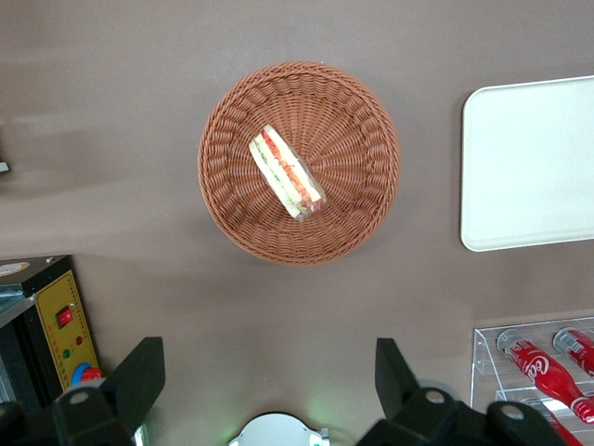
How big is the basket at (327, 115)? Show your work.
Physical span ≈ 29.0 cm
Edge pixels: (299, 62), (299, 264)
Span in pixels = 264 - 62 = 202 px
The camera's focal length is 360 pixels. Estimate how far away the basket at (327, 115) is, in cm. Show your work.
Distance = focal length × physical span / span in pixels = 360 × 29.0 / 202 = 51.7 cm
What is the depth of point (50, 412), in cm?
10.3
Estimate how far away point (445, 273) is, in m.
0.636
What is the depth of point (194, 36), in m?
0.519
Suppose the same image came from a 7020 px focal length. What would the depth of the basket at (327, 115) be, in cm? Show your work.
Distance = focal length × physical span / span in pixels = 7020 × 29.0 / 202 = 1007.8 cm
